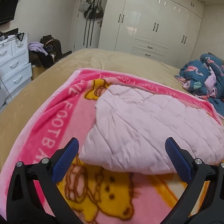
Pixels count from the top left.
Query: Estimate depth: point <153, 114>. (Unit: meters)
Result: It's about 0.270 m away.
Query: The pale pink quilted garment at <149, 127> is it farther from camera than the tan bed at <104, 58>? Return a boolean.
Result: False
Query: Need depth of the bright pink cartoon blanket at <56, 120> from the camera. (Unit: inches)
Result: Its depth is about 12.8 in.
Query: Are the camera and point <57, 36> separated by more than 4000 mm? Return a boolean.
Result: False
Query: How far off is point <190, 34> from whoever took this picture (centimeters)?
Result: Depth: 155.0 cm.
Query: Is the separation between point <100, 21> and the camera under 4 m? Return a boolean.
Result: True
